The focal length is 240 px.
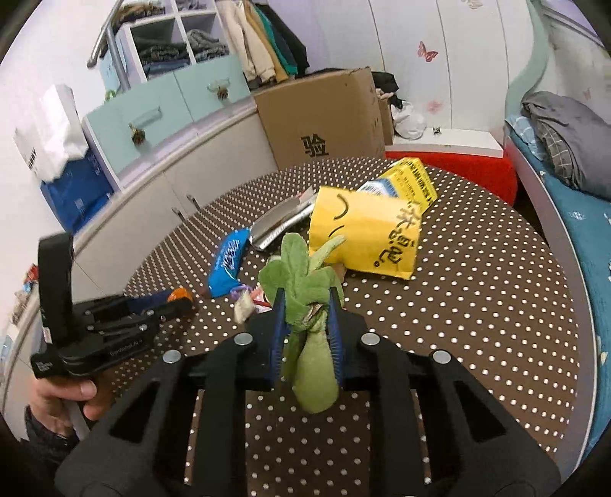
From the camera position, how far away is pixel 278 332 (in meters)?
0.08

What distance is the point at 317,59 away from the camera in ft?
3.78

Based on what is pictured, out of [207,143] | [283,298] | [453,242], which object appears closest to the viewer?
[283,298]

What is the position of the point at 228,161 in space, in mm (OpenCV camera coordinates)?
(-298, -279, 829)

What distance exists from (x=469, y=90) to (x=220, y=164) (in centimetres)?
140.6

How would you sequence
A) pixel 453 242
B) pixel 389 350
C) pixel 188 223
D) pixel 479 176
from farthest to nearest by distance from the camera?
1. pixel 479 176
2. pixel 188 223
3. pixel 453 242
4. pixel 389 350

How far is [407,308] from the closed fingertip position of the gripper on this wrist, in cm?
8.7

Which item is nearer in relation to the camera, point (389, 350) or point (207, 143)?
point (389, 350)

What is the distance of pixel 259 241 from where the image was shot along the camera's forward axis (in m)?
0.25

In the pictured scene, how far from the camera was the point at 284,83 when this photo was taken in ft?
2.90

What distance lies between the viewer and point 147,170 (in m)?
0.61

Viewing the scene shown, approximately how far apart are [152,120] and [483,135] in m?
1.63

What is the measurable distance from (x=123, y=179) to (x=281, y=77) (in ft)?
2.78

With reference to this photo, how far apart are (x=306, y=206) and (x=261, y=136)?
0.83 m

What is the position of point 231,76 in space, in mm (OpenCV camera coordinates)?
(-338, -708, 836)

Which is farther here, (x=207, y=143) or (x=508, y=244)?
(x=207, y=143)

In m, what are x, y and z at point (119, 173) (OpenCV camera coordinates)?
(-0.592, -0.196, 0.547)

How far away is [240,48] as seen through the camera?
79.4 cm

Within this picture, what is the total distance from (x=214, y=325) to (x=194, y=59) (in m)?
1.01

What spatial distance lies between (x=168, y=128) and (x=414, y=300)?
875 mm

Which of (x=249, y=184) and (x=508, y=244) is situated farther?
(x=249, y=184)

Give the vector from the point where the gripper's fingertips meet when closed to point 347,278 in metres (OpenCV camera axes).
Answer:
(0.035, 0.001, 0.075)

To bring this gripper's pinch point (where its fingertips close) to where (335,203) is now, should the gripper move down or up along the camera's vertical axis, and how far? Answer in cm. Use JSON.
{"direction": "up", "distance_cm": 6.3}

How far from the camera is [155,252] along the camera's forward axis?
1.114ft

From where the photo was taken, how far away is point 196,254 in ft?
0.97

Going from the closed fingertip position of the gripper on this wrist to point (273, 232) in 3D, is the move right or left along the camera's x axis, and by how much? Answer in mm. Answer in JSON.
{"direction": "left", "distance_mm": 37}

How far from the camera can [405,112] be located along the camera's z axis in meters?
1.07
